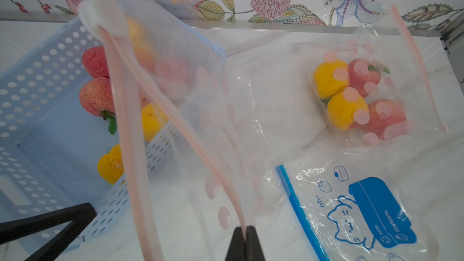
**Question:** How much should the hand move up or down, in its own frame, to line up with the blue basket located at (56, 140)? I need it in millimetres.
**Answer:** down: 53 mm

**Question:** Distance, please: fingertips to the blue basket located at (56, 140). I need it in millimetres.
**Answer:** 398 mm

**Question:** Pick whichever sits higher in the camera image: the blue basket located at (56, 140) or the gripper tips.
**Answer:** the blue basket located at (56, 140)

